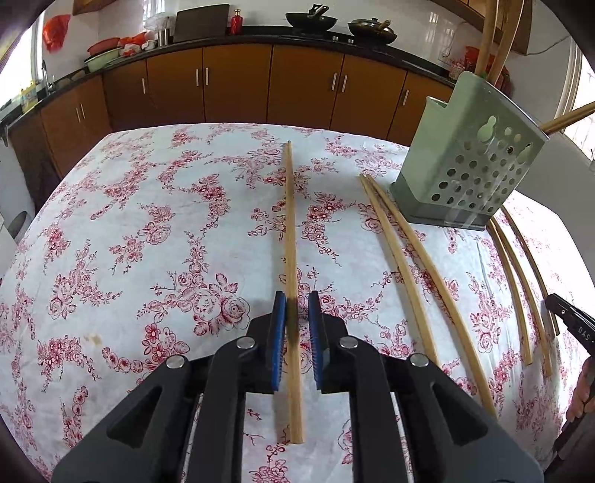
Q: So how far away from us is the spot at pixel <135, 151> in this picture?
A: The spot at pixel <135, 151> sits about 22.3 cm away.
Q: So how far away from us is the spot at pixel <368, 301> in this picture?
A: The spot at pixel <368, 301> sits about 13.9 cm away.
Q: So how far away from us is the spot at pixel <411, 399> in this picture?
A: The spot at pixel <411, 399> sits about 5.2 cm away.
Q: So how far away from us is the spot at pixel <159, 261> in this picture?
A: The spot at pixel <159, 261> sits about 13.7 cm away.
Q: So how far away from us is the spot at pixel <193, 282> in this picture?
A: The spot at pixel <193, 282> sits about 13.2 cm away.
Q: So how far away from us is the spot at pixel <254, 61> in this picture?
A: The spot at pixel <254, 61> sits about 92.5 cm away.
